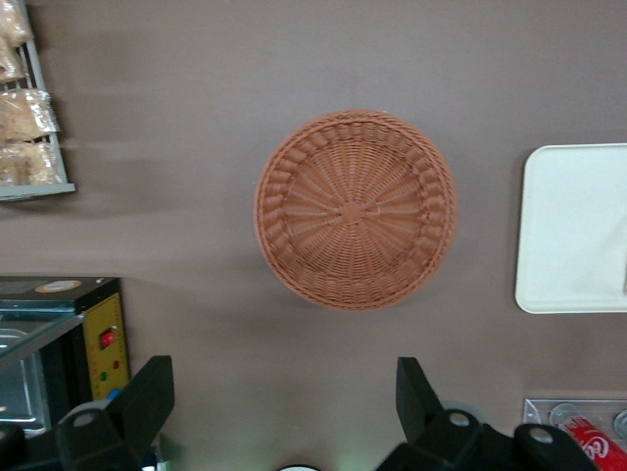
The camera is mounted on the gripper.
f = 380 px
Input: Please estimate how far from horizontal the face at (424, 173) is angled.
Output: about 55°
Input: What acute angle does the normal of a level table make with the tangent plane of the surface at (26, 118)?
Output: about 85°
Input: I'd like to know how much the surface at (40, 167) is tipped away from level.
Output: about 13°
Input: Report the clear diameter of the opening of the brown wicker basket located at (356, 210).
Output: about 27.7 cm
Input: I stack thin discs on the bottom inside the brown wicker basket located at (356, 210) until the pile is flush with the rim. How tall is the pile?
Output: about 4.5 cm
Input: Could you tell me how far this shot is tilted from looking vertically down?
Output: about 11°
